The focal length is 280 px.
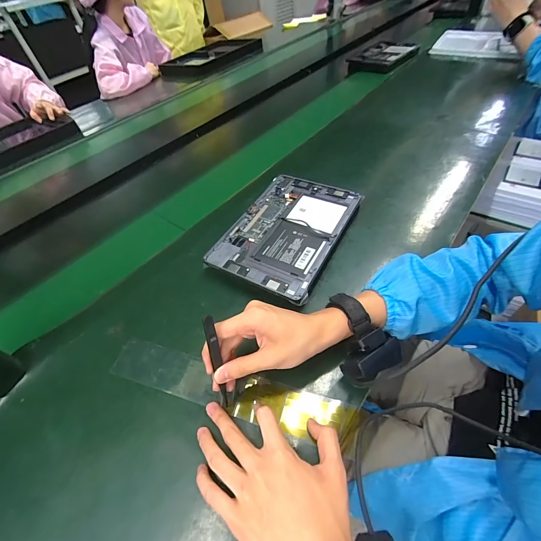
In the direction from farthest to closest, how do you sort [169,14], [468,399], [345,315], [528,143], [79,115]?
[169,14] → [79,115] → [528,143] → [468,399] → [345,315]

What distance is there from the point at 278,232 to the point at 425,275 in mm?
223

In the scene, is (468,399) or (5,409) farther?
(468,399)

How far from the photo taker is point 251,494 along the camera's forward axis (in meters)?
0.236

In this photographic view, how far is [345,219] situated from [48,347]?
473mm

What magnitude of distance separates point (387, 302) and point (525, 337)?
280mm

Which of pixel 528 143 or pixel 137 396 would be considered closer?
pixel 137 396

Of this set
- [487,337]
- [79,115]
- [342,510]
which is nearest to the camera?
[342,510]

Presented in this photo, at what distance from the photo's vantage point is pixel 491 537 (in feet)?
1.014

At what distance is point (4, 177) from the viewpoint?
0.836 meters

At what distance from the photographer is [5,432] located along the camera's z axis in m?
0.321

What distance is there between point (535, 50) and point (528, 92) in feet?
0.347

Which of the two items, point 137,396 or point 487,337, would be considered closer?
point 137,396

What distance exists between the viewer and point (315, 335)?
0.300 meters

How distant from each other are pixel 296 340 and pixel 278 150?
0.733 m

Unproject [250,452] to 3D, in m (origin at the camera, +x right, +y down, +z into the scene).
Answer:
(-0.019, 0.171, 0.262)

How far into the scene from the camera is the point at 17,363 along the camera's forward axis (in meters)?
0.363

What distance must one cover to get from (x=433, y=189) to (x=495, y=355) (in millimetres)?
312

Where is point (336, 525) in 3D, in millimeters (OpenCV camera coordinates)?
(53, 204, 224)

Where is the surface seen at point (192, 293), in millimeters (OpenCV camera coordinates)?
(-118, 34, 423)

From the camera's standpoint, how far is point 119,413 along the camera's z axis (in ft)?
1.071

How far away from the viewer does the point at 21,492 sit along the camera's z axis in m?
0.287

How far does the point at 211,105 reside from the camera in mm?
1204
